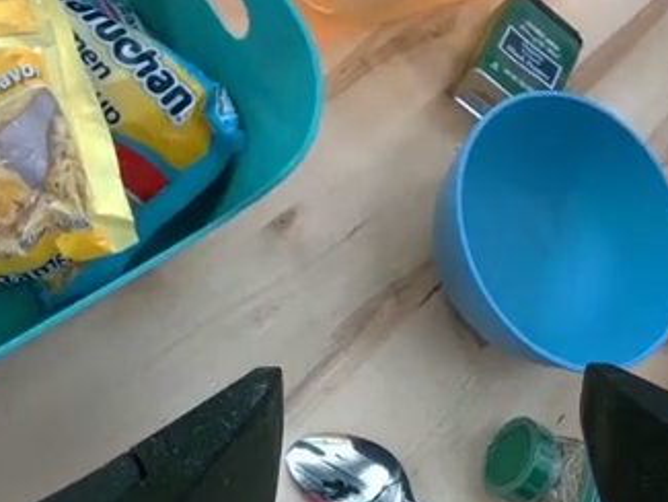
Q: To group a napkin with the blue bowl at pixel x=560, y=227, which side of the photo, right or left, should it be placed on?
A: right
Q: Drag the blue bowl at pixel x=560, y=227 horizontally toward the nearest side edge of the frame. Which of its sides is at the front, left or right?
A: right
